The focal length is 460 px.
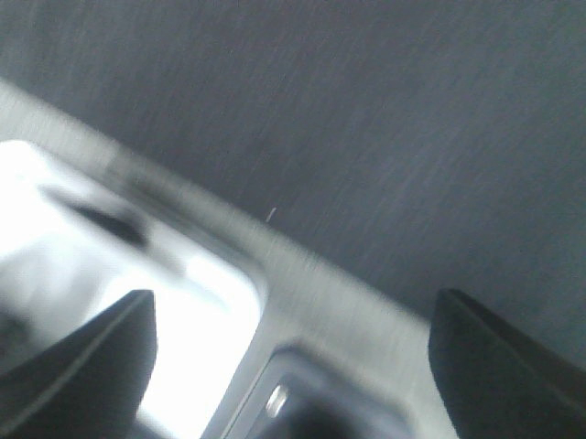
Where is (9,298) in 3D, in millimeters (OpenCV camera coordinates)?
(-188, 63, 306)

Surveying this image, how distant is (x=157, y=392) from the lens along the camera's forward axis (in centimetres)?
29.9

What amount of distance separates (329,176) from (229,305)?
10.6 cm

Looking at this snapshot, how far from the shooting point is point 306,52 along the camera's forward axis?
30.1 cm

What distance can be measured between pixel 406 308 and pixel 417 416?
6.8 centimetres

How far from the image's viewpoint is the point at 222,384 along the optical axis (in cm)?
29.5

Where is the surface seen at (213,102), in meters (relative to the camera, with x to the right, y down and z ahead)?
(-0.053, -0.067, 0.305)

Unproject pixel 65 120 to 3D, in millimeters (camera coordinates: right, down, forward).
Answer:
(-153, -56, 311)

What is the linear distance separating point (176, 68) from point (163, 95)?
2.0 centimetres

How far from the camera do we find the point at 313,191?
0.300m

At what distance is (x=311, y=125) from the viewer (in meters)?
0.301

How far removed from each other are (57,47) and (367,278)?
0.259m

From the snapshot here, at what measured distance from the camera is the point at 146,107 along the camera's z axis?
30.8 centimetres

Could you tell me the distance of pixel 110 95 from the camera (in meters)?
0.309

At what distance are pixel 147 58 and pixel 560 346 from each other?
32.3cm

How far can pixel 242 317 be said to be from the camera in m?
0.295

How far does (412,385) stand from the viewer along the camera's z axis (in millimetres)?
293

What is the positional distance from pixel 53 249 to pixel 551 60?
344 millimetres
